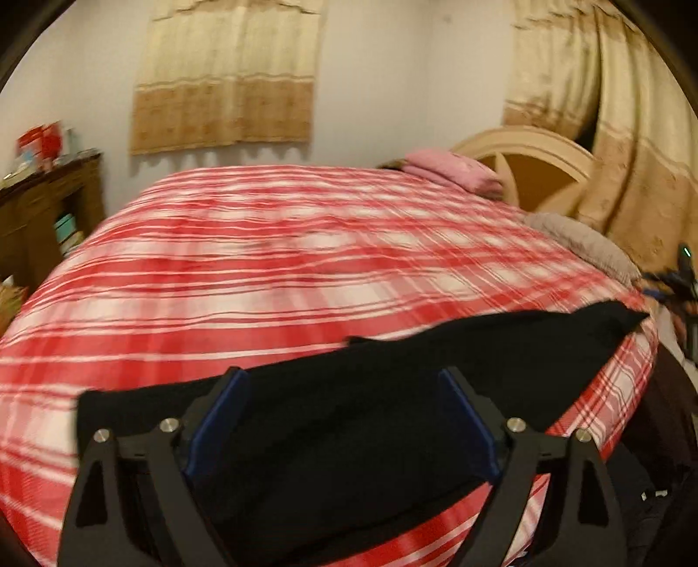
The cream headboard located at [524, 148] closer than the spot at [225, 308]? Return JSON. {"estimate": false}
So how far away from us is the pink folded cloth located at [449, 170] in this picture (cm)? Return JSON. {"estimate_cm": 128.5}
For the log: distance between the pink folded cloth located at [449, 170] and the cream headboard located at [524, 148] (cm)? Return JSON. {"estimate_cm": 54.5}
Straight-line distance, the spot at [296, 173] to the spot at [386, 174] (cm)? Return JSON. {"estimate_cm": 55.0}
